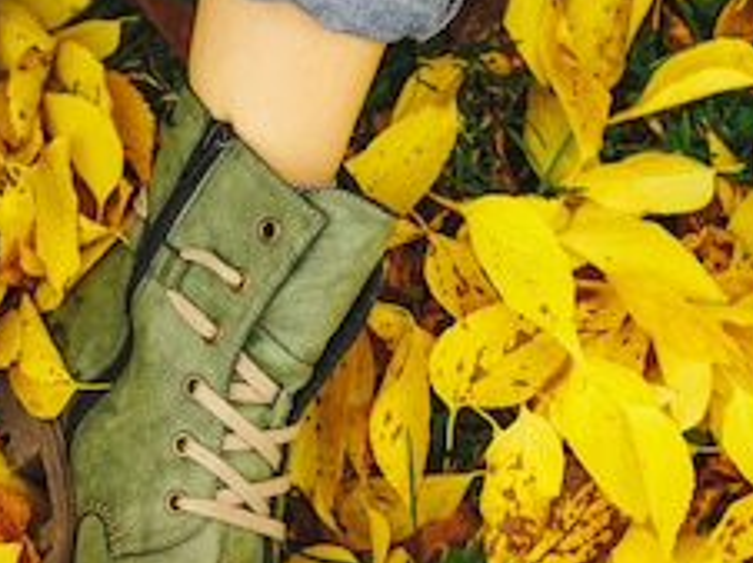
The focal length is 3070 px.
The laced boot tongue located at [268, 324] is approximately 0.08 m in width.
The direct distance between the beige shoelace located at [238, 428] and the green leather boot located at [188, 468] works out to 0.03 m.
